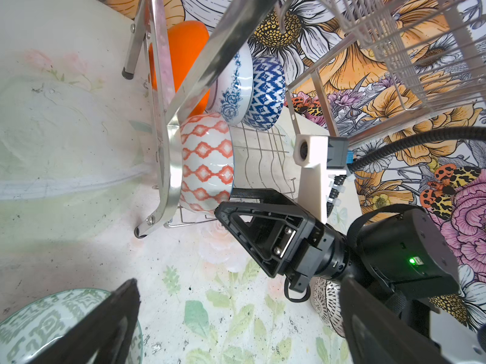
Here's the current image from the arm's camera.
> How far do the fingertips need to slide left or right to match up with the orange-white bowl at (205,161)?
Left by 3.1 cm
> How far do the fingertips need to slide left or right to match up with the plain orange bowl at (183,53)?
Left by 6.0 cm
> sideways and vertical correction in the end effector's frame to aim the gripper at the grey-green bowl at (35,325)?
Left by 17.8 cm / down by 10.3 cm
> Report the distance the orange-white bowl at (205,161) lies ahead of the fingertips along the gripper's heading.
11.7 cm
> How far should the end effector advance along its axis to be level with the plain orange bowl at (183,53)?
19.8 cm
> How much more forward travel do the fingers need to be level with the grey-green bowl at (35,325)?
4.6 cm
